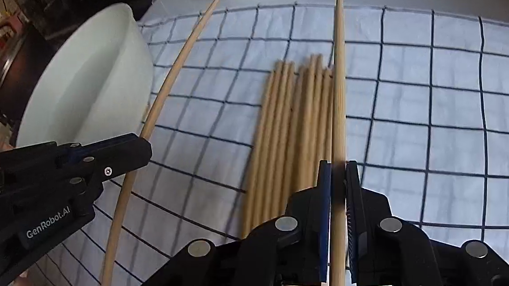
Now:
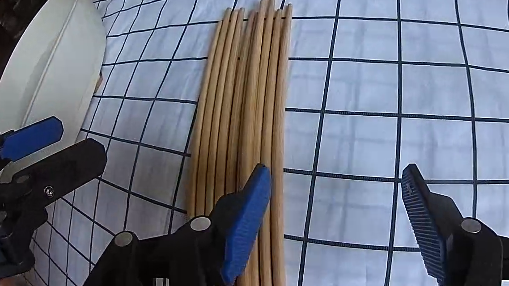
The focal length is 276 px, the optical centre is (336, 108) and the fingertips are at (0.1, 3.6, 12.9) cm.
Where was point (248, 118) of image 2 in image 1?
[301, 166]
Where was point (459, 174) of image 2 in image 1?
[471, 220]
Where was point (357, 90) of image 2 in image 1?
[393, 148]
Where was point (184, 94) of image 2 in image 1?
[239, 137]
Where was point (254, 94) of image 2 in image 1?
[306, 145]
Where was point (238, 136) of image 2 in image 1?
[292, 181]
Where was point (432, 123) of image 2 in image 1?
[452, 179]
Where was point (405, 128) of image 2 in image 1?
[430, 182]
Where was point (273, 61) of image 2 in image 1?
[323, 117]
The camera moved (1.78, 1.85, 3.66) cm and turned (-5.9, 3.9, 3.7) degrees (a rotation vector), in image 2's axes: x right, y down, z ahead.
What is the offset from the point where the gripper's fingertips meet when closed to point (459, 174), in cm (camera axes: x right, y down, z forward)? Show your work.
Match in image 1: (471, 220)
Lens distortion: too large to triangulate
Depth by eye ~ 14.6 cm
Right of the camera ~ 7.2 cm
Down from the camera ~ 3.8 cm
Offset = (right, down, depth) - fingertips = (7.2, 3.8, 14.6) - (0.1, 3.6, 12.9) = (7.1, 0.2, 1.7) cm
Would the fingertips close on that exact spot? no
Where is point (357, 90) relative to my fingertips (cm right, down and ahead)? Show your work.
Match in image 1: (393, 148)
Lens distortion: small
With the camera's turn undone = (393, 148) rotated by (5.9, -3.9, -3.7) degrees = (375, 116)
Parallax in y = 116 - 90 = 26 px
Pixels from centre = 116 - 108 = 8 px
Depth = (focal length * move down - pixels from centre * move ahead) / parallax = (276 * 1.85 - 8 * 3.66) / 26 = (510.6 - 29.28) / 26 = 481.32 / 26 = 18.5 cm
Right of the camera = (x - centre x) * depth / focal length = (357 - 336) * 18.5 / 276 = 1.4 cm
Down from the camera = (y - centre y) * depth / focal length = (90 - 108) * 18.5 / 276 = -1.2 cm
Offset = (right, down, depth) - fingertips = (1.4, -1.2, 18.5) - (0.1, 3.6, 12.9) = (1.3, -4.8, 5.6) cm
Would the fingertips close on that exact spot? no
